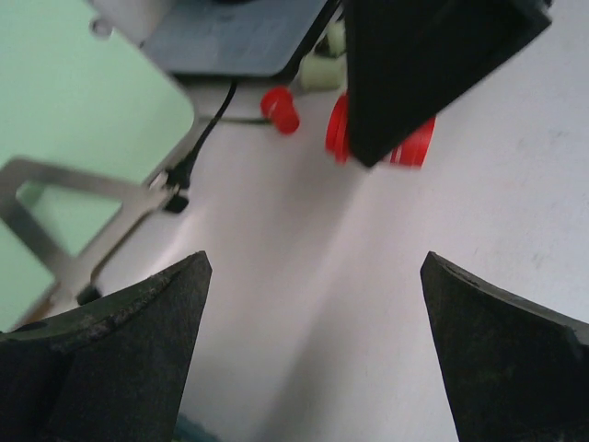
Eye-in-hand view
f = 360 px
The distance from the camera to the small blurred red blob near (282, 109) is 36.5 centimeters.
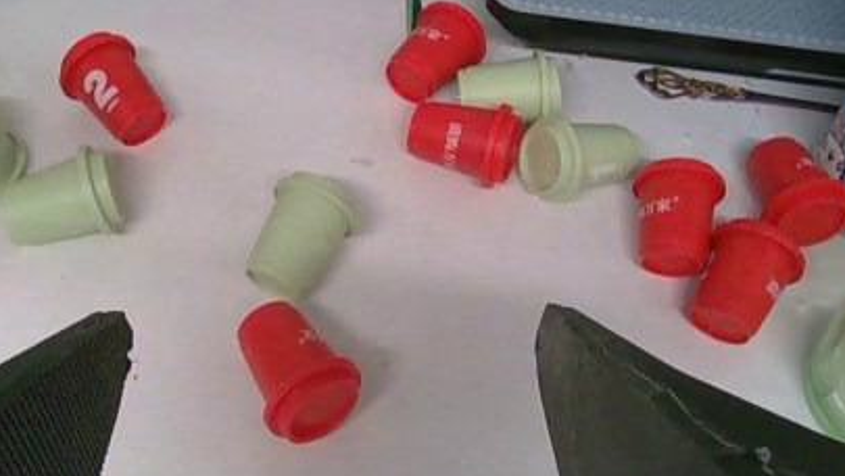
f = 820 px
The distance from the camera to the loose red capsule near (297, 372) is 27.1 centimeters.
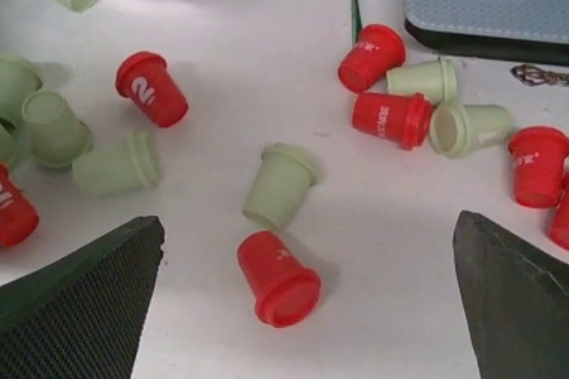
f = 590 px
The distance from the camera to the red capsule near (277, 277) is 28.7 centimeters.
